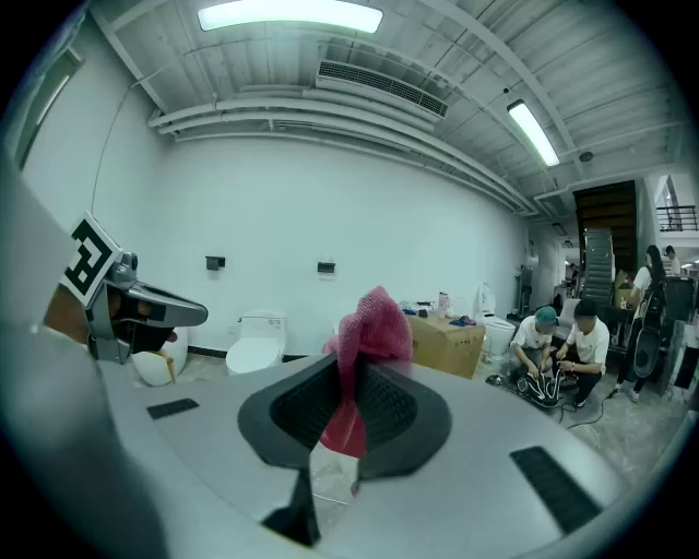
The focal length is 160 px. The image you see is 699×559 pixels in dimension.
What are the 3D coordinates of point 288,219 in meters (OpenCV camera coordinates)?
(-0.638, -0.575, 1.565)

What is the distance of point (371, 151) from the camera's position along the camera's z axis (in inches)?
65.15

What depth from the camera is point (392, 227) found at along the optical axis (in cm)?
184.7

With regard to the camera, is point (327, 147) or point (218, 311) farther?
point (327, 147)

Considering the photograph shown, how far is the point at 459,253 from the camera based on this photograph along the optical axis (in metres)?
2.134

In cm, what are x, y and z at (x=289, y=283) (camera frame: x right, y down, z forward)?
(-62.3, 6.4, 160.1)

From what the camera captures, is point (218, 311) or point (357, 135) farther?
point (357, 135)

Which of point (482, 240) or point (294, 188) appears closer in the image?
point (294, 188)

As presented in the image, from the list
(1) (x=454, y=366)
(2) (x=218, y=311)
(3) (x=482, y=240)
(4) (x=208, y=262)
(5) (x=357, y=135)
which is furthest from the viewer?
(3) (x=482, y=240)

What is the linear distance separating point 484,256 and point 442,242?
1.000 meters

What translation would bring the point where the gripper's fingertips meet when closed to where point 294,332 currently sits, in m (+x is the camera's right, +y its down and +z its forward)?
(-0.598, 0.528, 1.531)

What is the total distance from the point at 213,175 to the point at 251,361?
1.903 meters

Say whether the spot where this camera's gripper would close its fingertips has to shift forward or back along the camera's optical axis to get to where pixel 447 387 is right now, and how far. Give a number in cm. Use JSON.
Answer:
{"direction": "back", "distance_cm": 5.0}

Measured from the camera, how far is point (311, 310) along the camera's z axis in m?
1.670

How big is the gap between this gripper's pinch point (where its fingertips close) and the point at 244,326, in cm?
146.5

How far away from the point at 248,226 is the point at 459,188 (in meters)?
2.890

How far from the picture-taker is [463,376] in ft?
4.015

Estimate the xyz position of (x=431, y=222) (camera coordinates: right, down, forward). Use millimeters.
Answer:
(1038, -715, 1987)

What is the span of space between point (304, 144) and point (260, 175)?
60.6cm

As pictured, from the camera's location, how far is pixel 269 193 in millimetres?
1498

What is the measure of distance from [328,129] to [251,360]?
2290 millimetres

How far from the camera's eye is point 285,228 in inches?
61.49

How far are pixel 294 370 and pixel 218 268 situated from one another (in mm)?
1875

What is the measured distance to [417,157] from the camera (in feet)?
6.054

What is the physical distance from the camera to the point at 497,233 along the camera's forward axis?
7.892ft

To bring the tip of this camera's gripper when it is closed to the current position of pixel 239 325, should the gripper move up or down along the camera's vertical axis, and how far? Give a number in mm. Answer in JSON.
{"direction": "down", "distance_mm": 362}

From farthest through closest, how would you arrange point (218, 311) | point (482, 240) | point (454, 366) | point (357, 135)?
point (482, 240), point (357, 135), point (218, 311), point (454, 366)
